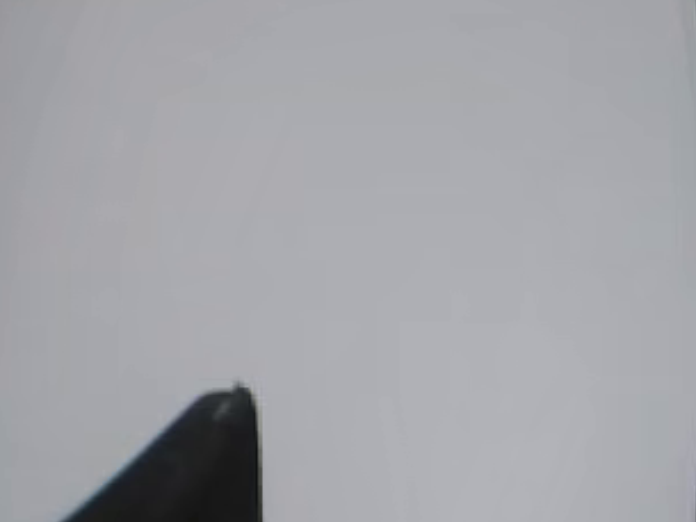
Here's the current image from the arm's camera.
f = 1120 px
The camera sees the spot at pixel <669, 286> at a depth of 365 mm.
The spot at pixel <238, 306> has a depth from the camera of 400 mm.
Comparing the spot at pixel <195, 119> and the spot at pixel <195, 374>, the more distant object is the spot at pixel <195, 119>.
The z-distance from the camera to the spot at pixel <448, 121> is 422 mm.
